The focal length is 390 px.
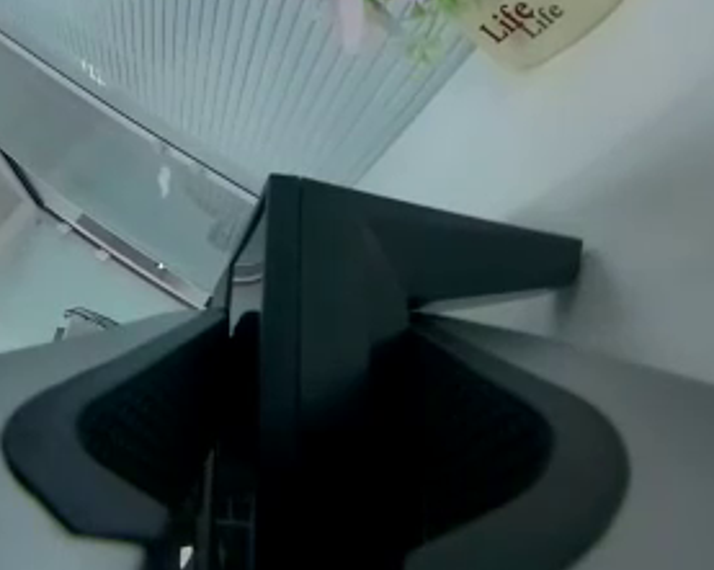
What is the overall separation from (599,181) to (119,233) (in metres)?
1.82

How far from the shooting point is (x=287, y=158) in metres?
0.65

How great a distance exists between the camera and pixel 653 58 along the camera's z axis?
0.395 ft

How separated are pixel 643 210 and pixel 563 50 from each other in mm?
121

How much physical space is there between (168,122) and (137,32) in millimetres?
215

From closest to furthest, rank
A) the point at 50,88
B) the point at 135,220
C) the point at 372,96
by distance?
the point at 372,96
the point at 50,88
the point at 135,220

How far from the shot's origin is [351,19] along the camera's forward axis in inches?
5.24

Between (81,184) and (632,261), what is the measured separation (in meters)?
1.59

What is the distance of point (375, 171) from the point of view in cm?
53.0

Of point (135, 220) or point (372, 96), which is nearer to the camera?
point (372, 96)

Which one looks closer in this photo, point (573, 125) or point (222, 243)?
point (573, 125)

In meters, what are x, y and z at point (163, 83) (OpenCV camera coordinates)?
(-0.346, -0.336, 0.568)

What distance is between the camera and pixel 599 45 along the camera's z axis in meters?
0.15

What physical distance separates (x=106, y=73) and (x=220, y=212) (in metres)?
0.42

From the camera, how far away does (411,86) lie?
1.414ft

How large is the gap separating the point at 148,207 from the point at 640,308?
123.7 centimetres

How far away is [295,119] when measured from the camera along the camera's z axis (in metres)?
0.55

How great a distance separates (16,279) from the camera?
214.9 cm

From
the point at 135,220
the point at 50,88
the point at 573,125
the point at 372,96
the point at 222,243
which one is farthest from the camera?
the point at 135,220

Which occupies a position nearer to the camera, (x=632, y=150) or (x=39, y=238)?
(x=632, y=150)

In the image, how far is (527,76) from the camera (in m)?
0.22

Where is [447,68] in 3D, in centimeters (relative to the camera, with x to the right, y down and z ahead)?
(11.1, -23.7, 39.3)

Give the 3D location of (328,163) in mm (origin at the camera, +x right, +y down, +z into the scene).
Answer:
(-45, -196, 620)
